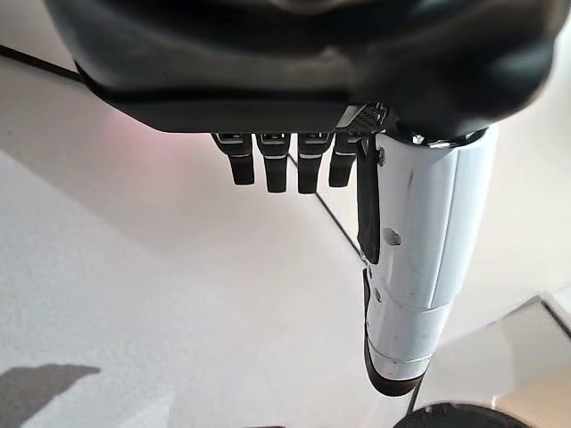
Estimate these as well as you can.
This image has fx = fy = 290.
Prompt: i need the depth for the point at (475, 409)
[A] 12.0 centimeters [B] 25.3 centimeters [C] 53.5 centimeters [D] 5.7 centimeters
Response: [C] 53.5 centimeters

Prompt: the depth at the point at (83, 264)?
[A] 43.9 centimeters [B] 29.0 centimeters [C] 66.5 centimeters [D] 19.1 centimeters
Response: [C] 66.5 centimeters

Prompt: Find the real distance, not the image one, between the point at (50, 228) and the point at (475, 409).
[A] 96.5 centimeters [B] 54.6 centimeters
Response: [A] 96.5 centimeters

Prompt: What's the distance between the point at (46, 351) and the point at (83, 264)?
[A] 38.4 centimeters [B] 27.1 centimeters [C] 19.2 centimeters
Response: [C] 19.2 centimeters

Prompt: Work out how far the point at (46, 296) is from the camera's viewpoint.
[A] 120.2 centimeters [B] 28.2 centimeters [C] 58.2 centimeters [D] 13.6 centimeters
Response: [C] 58.2 centimeters

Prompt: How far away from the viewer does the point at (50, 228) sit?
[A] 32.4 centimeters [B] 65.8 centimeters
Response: [B] 65.8 centimeters

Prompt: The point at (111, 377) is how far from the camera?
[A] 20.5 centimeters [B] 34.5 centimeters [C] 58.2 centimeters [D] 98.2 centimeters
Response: [C] 58.2 centimeters

